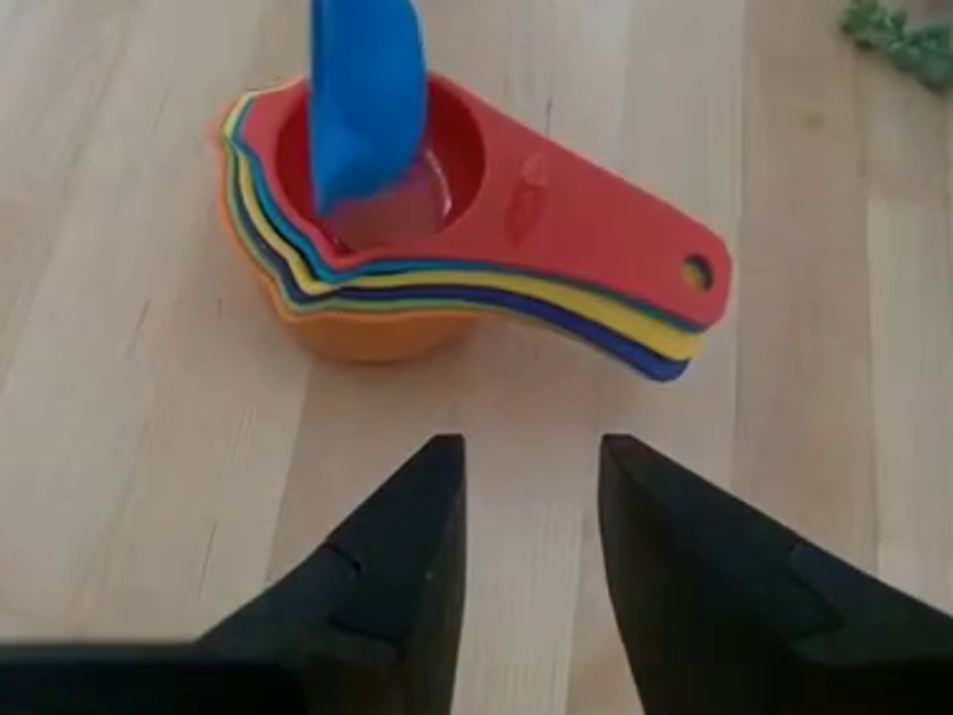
Q: For alignment with the small blue scoop-shaped cup @ x=368, y=67, what lateral step should the arm take?
a: 0.030 m left b: 0.030 m right
A: a
Q: How far forward is the small blue scoop-shaped cup @ x=368, y=67, measured from the fingertips along where the gripper points?
a: 0.046 m b: 0.088 m
A: b
